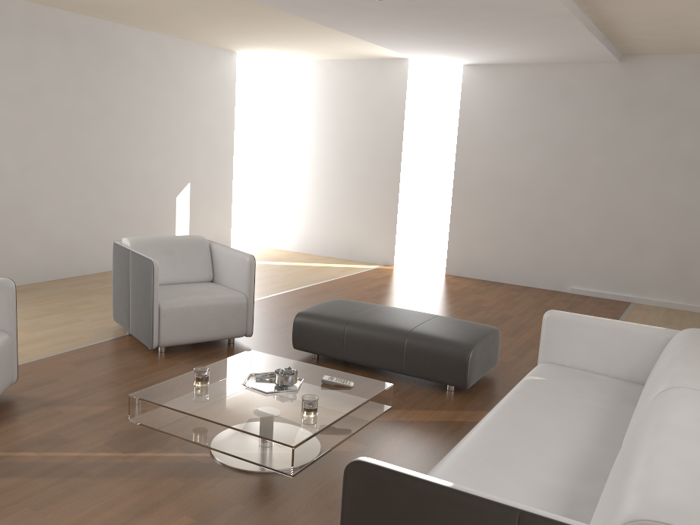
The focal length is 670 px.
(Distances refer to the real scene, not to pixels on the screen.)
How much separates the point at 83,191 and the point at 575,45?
500 cm

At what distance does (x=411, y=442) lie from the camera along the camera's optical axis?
342 cm

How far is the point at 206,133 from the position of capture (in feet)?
27.3

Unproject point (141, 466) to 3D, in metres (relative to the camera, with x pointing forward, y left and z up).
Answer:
(2.99, 0.93, -0.91)

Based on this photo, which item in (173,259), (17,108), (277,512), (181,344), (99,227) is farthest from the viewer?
(99,227)

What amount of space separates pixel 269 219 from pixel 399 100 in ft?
8.34

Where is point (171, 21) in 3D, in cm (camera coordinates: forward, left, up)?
(665, 176, 238)

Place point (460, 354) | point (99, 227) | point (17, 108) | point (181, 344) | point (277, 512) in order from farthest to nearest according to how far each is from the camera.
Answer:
point (99, 227)
point (17, 108)
point (181, 344)
point (460, 354)
point (277, 512)

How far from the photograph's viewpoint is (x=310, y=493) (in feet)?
9.36

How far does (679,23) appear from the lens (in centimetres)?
539

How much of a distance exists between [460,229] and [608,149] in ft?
6.20

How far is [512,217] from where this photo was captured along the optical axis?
7.86 meters

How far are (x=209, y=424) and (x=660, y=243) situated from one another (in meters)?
5.73

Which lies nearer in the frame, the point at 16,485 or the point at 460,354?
the point at 16,485

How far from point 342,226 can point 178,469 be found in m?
6.19

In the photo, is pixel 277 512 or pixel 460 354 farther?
pixel 460 354

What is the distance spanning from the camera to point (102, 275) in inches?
276

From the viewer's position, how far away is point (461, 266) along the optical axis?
27.0 feet

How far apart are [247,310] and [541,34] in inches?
135

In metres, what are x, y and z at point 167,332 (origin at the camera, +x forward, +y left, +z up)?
(4.50, 1.23, -0.47)

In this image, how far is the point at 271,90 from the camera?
9274 mm

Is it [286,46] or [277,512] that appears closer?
[277,512]

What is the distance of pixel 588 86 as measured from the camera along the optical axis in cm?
730
